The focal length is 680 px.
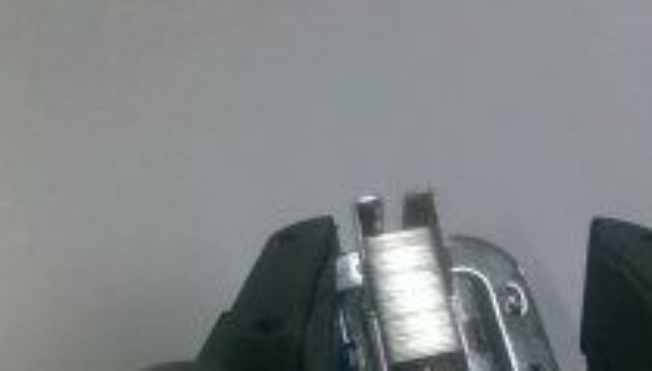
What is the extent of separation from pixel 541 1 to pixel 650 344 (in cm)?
15.4

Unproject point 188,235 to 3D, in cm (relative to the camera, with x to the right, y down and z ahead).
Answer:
(-3.2, 1.2, 16.6)

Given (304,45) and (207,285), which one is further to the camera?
(304,45)

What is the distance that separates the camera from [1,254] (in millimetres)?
168

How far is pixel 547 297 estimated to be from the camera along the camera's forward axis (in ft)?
0.48

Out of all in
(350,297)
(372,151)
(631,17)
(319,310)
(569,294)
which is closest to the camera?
(319,310)

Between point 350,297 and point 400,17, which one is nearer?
point 350,297

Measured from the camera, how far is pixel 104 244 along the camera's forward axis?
0.17m

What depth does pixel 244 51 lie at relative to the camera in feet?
0.66

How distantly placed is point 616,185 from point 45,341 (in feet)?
0.45

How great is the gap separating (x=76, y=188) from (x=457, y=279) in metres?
0.10

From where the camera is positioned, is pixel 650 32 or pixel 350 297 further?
pixel 650 32

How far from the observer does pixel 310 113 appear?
18.5 centimetres

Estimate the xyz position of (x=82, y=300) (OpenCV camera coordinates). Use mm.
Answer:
(-54, 26, 158)

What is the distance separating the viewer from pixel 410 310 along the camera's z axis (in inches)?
4.43

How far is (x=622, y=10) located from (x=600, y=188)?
2.67 inches

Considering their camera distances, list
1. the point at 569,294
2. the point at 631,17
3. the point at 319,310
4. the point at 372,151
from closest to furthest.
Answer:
1. the point at 319,310
2. the point at 569,294
3. the point at 372,151
4. the point at 631,17

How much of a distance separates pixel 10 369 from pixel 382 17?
0.14 meters

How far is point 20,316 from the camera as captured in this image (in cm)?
15.8

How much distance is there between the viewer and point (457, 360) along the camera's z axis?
0.358ft

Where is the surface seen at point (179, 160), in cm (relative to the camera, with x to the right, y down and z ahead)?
(-3.7, -0.6, 18.0)

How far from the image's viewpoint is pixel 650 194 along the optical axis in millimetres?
161

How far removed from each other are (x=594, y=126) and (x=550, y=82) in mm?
18
